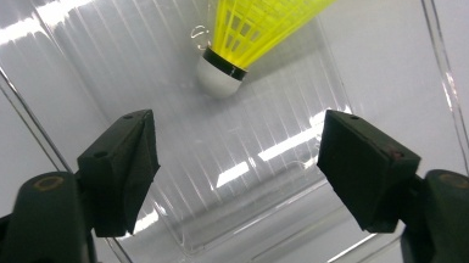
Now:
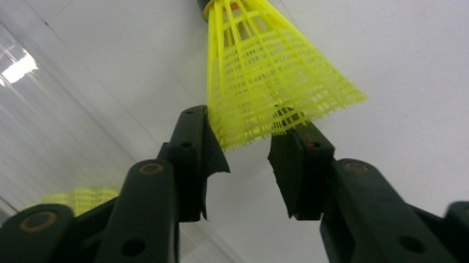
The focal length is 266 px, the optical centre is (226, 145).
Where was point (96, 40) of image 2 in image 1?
out of view
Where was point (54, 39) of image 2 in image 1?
out of view
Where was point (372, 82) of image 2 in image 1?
out of view
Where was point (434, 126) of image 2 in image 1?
out of view
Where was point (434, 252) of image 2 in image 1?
on the gripper
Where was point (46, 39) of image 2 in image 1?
out of view
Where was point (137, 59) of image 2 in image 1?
out of view
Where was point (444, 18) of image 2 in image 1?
out of view
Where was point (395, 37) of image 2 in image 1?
out of view
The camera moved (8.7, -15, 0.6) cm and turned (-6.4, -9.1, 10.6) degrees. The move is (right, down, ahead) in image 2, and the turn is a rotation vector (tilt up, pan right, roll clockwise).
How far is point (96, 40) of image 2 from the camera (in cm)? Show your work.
Match in image 1: out of view, so can't triangulate
Estimated depth ≈ 12.0 cm
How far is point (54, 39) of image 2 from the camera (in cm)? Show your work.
Match in image 1: out of view, so can't triangulate
Estimated depth ≈ 11.8 cm
